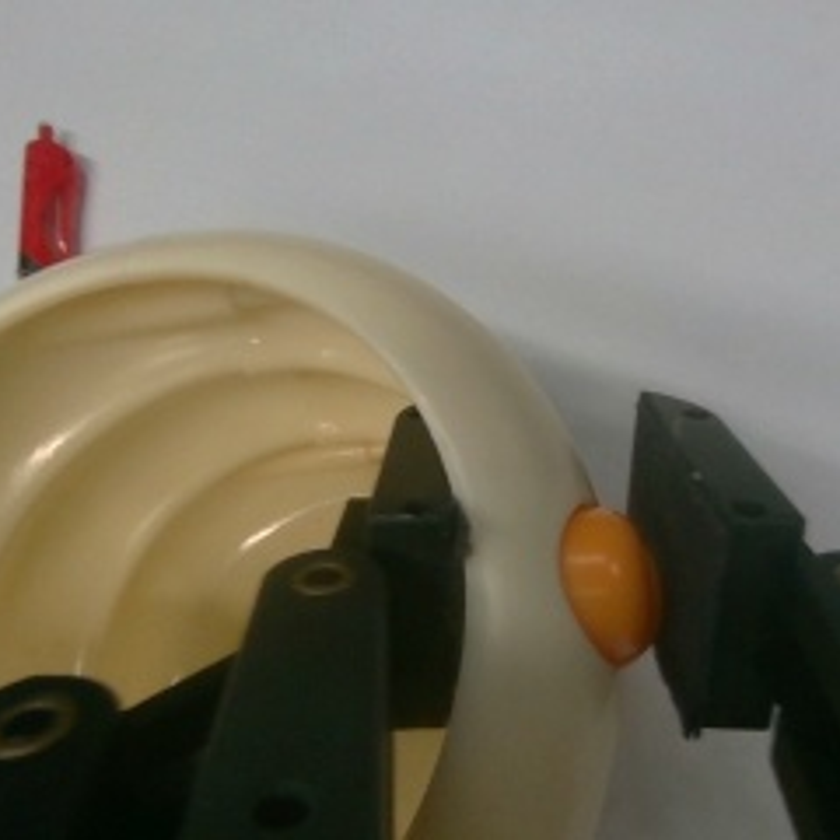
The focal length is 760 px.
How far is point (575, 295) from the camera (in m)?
0.191
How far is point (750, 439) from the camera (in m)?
0.170
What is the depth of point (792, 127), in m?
0.199
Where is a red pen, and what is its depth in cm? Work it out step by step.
Position in the image: (50, 166)
Endpoints: (22, 198), (78, 202)
Apparent size = sqrt((78 - 22)^2 + (202 - 198)^2) = 56 px
Actual size ≈ 1.6 cm
Distance = focal length * actual size / apparent size = 760 * 1.6 / 56 = 21.7 cm
